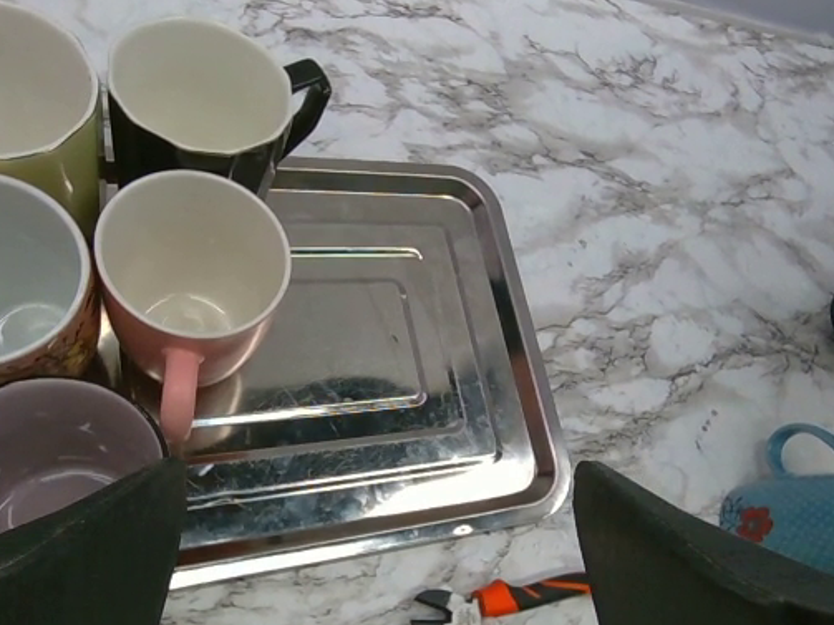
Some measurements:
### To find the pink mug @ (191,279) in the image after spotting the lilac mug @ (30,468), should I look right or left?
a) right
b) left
a) right

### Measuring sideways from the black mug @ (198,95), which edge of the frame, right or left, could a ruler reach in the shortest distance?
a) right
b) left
b) left

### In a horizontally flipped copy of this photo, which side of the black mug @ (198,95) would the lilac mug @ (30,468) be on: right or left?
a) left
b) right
b) right

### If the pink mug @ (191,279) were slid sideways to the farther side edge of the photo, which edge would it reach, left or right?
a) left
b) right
b) right

